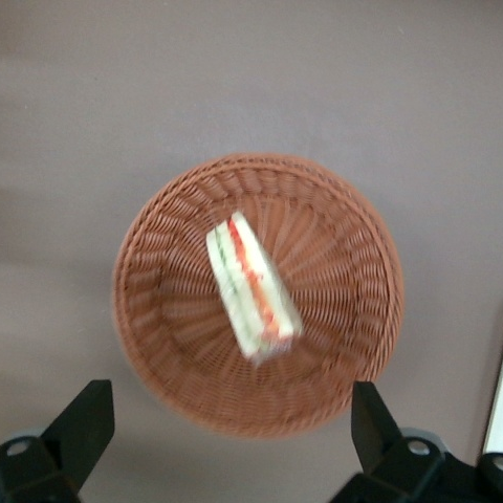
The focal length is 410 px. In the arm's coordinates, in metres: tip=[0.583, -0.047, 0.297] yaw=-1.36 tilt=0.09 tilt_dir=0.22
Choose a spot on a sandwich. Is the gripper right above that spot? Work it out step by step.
Sandwich: at (250, 285)
Spot straight below the gripper: (251, 300)
Offset right in the picture ≈ 0.000 m
Offset up in the picture ≈ 0.012 m
Picture right, in the arm's axes = (cos(yaw), sin(yaw)) = (cos(-1.36), sin(-1.36)) = (0.209, -0.978)
Picture up, in the arm's axes = (-sin(yaw), cos(yaw)) = (0.978, 0.209)
Move = offset right × picture right + offset up × picture up = 0.000 × (0.209, -0.978) + 0.012 × (0.978, 0.209) = (0.012, 0.003) m
New position = tip + move = (0.583, -0.047) + (0.012, 0.003) = (0.595, -0.044) m
Distance to move = √(0.012² + 0.003²) = 0.012 m
Lined up (within 0.02 m)? 0.012 < 0.02, so yes
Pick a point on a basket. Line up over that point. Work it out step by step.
Basket: at (348, 226)
Spot straight below the gripper: (251, 300)
Offset right in the picture ≈ 0.100 m
Offset up in the picture ≈ 0.064 m
Picture right, in the arm's axes = (cos(yaw), sin(yaw)) = (cos(-1.36), sin(-1.36)) = (0.209, -0.978)
Picture up, in the arm's axes = (-sin(yaw), cos(yaw)) = (0.978, 0.209)
Move = offset right × picture right + offset up × picture up = 0.100 × (0.209, -0.978) + 0.064 × (0.978, 0.209) = (0.083, -0.084) m
New position = tip + move = (0.583, -0.047) + (0.083, -0.084) = (0.666, -0.131) m
Distance to move = √(0.083² + (-0.084)²) = 0.118 m
Lined up to begin with (within 0.02 m)? 0.118 ≥ 0.02, so no
